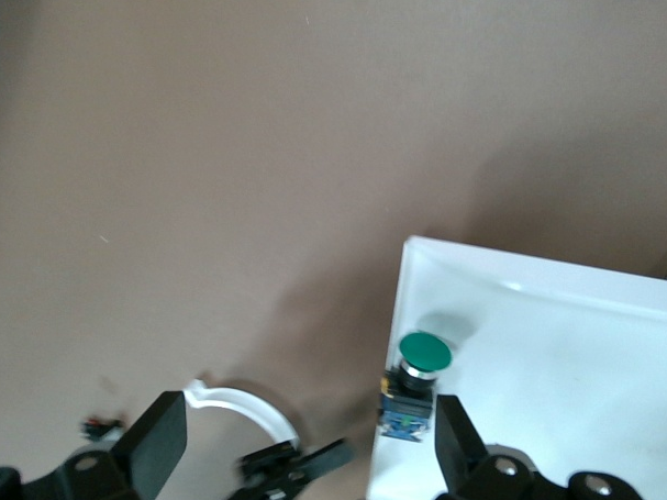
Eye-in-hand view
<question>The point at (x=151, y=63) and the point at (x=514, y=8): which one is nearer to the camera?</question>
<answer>point at (x=514, y=8)</answer>
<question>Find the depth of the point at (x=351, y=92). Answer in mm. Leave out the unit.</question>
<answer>347</answer>
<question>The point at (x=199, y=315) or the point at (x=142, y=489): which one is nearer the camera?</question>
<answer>point at (x=142, y=489)</answer>
